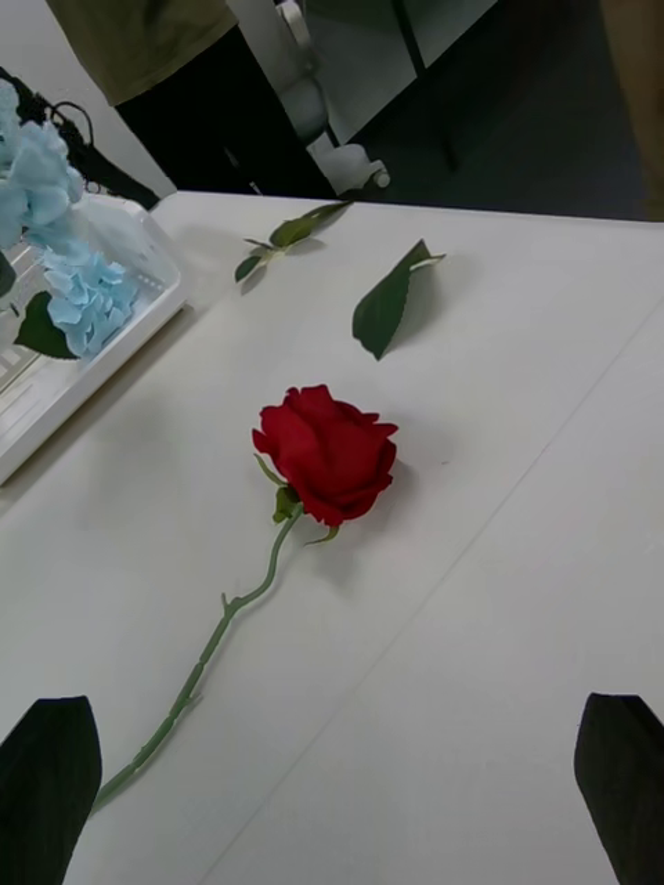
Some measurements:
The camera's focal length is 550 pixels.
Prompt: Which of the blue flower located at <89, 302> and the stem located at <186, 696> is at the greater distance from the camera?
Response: The blue flower.

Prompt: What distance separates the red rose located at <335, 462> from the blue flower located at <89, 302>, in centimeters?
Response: 46.5 cm.

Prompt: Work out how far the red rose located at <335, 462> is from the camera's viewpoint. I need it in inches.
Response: 12.3 in.

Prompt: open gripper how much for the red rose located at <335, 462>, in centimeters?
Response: 8.6 cm.

